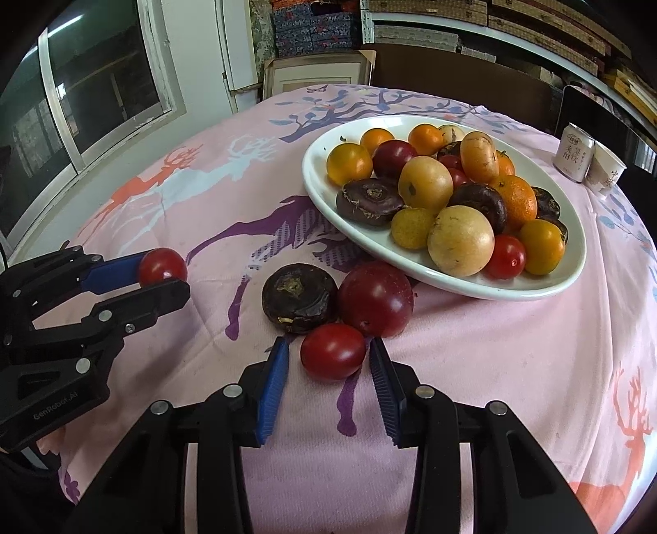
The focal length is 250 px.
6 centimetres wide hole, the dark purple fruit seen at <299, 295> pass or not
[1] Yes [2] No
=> 1
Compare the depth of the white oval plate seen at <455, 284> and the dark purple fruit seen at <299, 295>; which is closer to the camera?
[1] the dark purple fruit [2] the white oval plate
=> 2
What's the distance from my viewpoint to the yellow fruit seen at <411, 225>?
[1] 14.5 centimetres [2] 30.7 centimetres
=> 1
